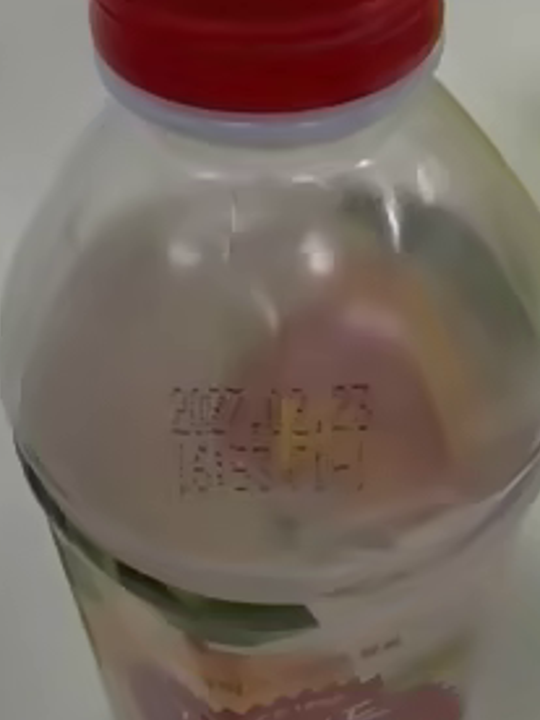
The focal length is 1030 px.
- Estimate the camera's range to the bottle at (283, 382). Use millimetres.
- Roughly 99 millimetres
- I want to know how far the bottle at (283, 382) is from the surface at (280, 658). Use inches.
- Roughly 1.5 inches
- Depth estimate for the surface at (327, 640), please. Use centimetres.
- Roughly 12.1 centimetres
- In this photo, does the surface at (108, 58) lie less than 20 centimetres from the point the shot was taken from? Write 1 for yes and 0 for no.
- 1
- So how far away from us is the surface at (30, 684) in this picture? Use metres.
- Roughly 0.257 metres
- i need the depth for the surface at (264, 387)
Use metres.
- Roughly 0.099 metres
